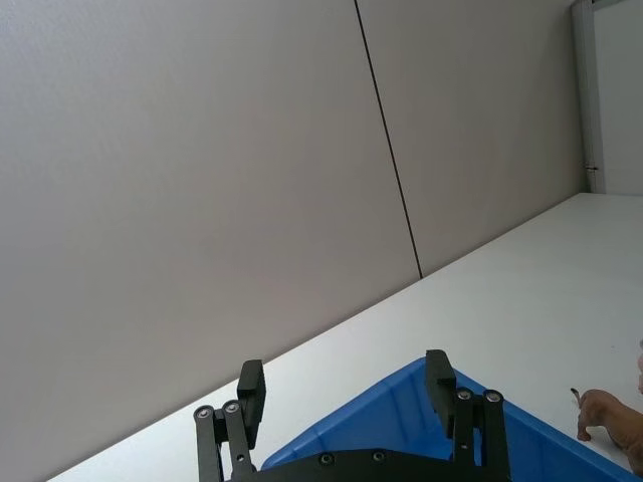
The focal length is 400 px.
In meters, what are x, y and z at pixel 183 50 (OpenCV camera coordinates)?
(-0.157, -0.208, 0.442)

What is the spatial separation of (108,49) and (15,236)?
213mm

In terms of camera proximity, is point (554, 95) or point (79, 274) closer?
point (79, 274)

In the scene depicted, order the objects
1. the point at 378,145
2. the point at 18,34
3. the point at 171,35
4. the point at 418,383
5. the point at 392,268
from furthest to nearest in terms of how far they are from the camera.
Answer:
the point at 392,268 > the point at 378,145 > the point at 171,35 > the point at 18,34 > the point at 418,383

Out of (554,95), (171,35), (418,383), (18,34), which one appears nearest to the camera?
(418,383)

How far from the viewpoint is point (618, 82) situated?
672mm

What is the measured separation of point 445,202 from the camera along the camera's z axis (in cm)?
64.7

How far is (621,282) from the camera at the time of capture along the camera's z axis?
0.49 meters

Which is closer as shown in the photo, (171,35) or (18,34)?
(18,34)

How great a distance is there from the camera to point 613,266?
527mm

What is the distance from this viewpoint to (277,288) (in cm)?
53.6

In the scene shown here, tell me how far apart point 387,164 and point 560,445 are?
0.42 metres

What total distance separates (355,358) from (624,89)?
0.65m

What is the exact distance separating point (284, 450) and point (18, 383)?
312mm

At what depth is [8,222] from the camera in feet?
1.28

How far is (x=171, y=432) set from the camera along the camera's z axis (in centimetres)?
45.5

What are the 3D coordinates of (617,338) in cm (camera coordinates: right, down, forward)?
(30.4, 10.7, 40.5)

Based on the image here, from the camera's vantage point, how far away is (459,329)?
0.49 m

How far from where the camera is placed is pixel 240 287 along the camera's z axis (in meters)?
0.51

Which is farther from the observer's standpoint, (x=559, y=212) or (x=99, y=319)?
(x=559, y=212)

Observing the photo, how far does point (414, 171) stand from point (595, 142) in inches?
15.92

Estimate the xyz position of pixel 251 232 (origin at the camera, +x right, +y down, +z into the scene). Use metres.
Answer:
(-0.091, -0.003, 0.508)
